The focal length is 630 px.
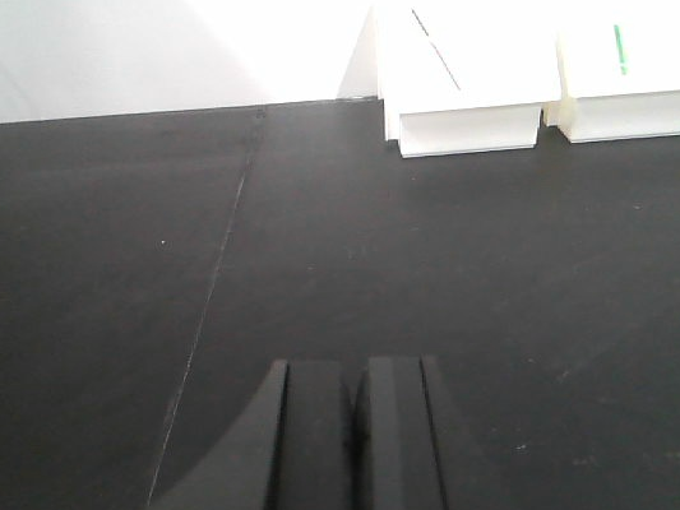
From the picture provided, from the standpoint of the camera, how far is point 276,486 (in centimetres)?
8.3

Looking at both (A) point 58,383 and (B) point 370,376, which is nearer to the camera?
(B) point 370,376

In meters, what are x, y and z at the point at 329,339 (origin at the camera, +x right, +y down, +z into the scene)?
(-0.006, 0.051, 0.379)

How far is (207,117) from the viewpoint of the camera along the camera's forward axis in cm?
75.8

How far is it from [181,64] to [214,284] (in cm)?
42.4

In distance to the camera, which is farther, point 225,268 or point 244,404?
point 225,268

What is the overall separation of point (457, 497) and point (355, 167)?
53.2 centimetres

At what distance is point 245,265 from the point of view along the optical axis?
461 mm

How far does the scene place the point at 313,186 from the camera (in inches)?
22.38

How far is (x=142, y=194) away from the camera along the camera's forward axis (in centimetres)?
58.3

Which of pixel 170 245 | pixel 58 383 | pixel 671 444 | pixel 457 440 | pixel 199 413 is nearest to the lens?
pixel 457 440

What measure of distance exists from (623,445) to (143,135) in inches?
23.49

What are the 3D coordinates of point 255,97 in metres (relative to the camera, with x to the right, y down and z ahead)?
(-0.105, -0.198, 0.786)

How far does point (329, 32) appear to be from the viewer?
0.748 meters

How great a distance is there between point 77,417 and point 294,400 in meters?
0.281

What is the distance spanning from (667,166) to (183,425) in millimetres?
452

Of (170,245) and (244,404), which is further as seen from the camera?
(170,245)

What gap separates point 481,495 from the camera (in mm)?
78

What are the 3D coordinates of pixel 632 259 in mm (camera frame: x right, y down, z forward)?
(198, 3, 425)

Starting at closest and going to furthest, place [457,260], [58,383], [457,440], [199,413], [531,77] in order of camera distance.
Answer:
[457,440] → [199,413] → [58,383] → [457,260] → [531,77]

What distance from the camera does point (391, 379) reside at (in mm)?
104

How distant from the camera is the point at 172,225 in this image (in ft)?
1.722

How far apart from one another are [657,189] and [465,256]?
187 mm
